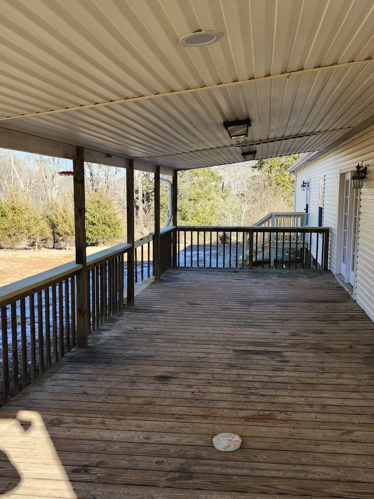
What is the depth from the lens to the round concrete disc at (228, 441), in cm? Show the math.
Edges: (212, 442), (241, 442)
Real size across the view ≈ 18.8 cm
Size in pixels = 241 - 212 = 29 px
Focal length ≈ 440 px
Depth = focal length × real size / size in pixels = 440 × 18.8 / 29 = 285.2 cm
